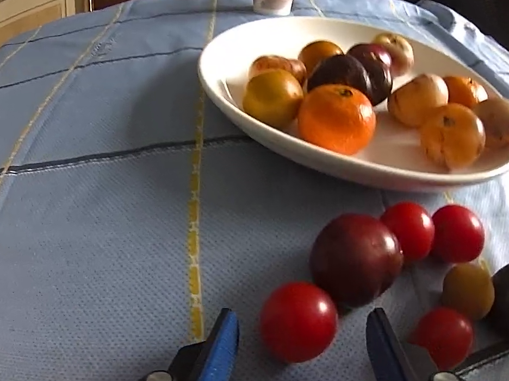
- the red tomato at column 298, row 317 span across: 28 mm
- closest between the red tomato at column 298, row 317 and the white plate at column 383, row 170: the red tomato
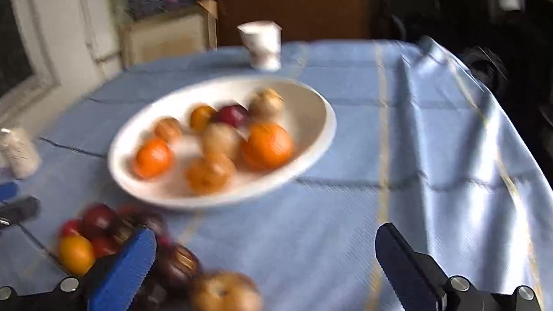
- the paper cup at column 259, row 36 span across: 70 mm
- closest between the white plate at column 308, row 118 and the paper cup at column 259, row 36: the white plate
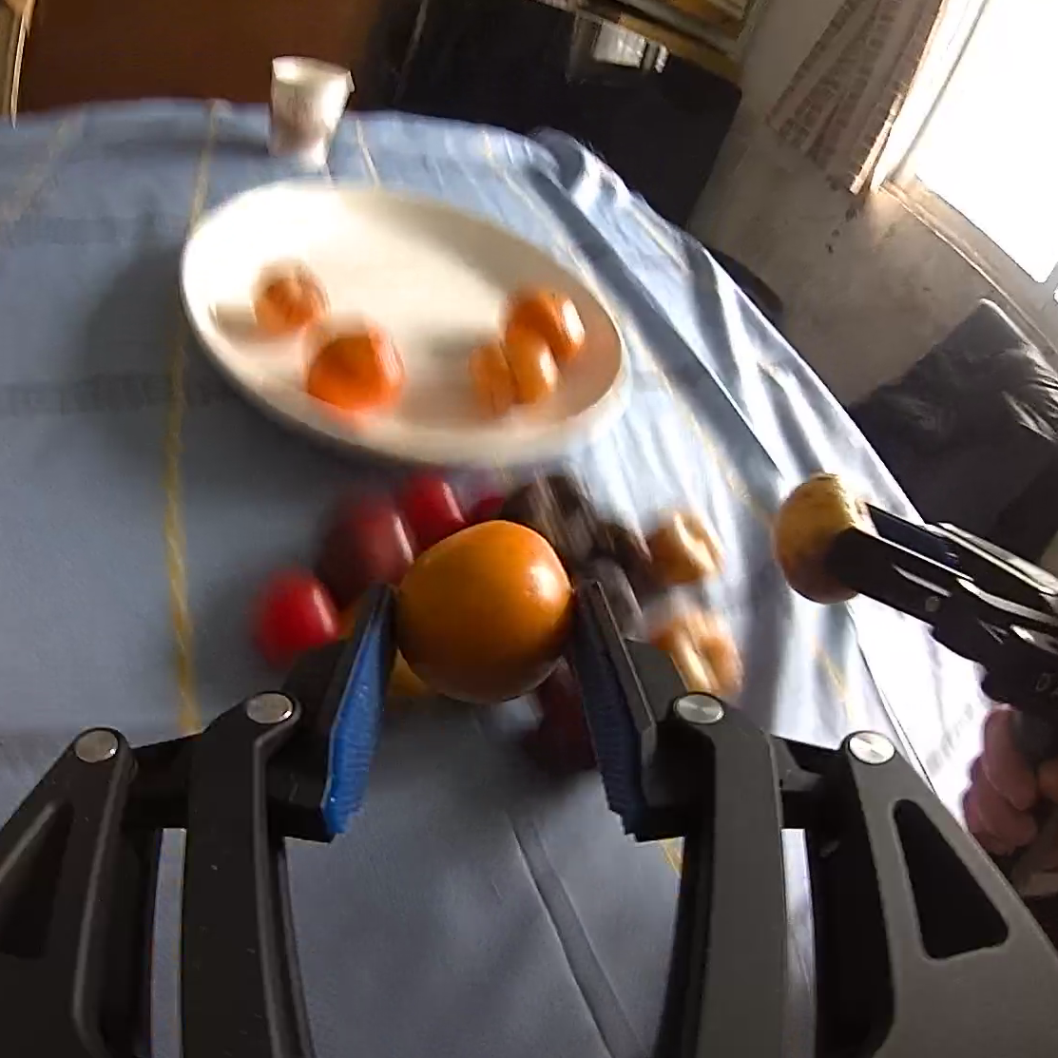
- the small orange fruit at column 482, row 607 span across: 38 mm
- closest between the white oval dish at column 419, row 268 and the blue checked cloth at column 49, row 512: the blue checked cloth
